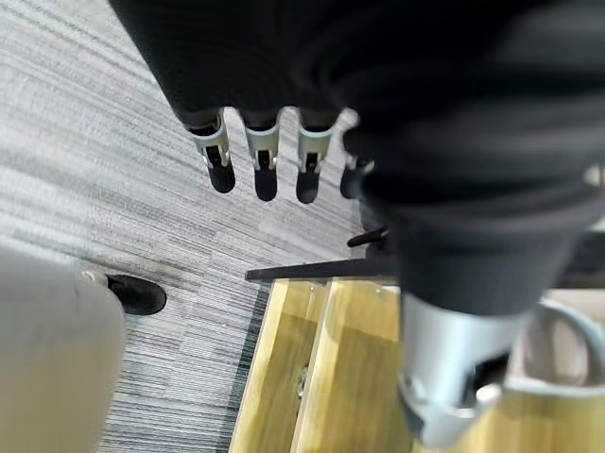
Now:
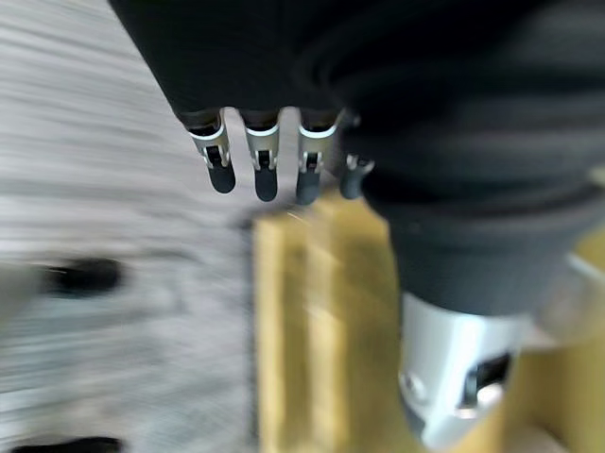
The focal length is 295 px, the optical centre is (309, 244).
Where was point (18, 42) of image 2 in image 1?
[134, 73]
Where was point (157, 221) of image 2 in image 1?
[187, 250]
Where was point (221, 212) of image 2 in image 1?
[248, 259]
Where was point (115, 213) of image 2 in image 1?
[153, 232]
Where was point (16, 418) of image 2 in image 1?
out of view
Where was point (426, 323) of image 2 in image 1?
on the gripper
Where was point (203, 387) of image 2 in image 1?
[163, 434]
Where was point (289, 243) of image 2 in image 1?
[301, 311]
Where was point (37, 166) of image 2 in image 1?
[106, 174]
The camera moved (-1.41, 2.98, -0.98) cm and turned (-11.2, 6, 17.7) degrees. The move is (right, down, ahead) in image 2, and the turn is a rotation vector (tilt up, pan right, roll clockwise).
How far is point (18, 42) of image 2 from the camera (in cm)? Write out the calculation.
In image 1: (134, 73)
Lens distortion: too large to triangulate
Depth by eye ≈ 49.0 cm
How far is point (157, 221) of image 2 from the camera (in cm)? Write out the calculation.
In image 1: (187, 250)
Lens distortion: small
Corrected for the turn = (187, 250) rotated by (11.2, -6, -17.7) degrees = (148, 236)
Parallax in y = 236 - 221 = 15 px
Pixels from centre = 236 - 244 = -8 px
Depth = (focal length · move down - pixels from centre · move ahead) / parallax = (295 · 2.98 - (-8) · (-0.98)) / 15 = (879.1 - 7.84) / 15 = 871.26 / 15 = 58.1 cm
